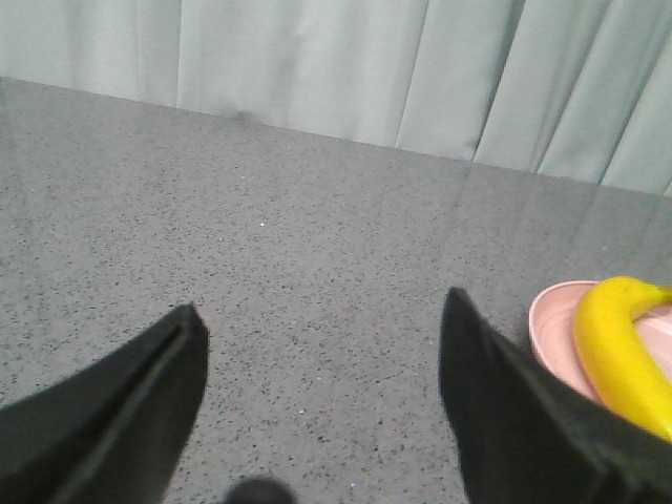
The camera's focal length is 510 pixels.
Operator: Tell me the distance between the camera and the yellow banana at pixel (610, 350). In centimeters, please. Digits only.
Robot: 36.5
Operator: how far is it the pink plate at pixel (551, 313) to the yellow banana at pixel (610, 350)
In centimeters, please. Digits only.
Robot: 7.7
